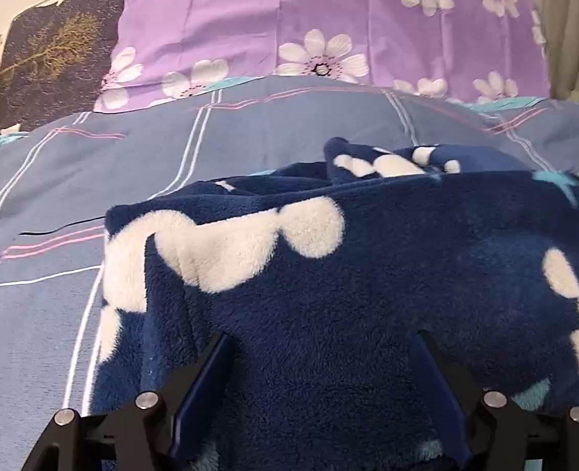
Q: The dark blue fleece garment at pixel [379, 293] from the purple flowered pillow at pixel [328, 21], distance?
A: 85.3 cm
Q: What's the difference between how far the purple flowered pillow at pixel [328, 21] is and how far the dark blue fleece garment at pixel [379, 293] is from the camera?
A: 59.3 cm
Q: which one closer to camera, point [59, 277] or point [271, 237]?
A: Point [271, 237]
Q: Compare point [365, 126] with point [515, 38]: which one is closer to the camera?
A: Point [365, 126]
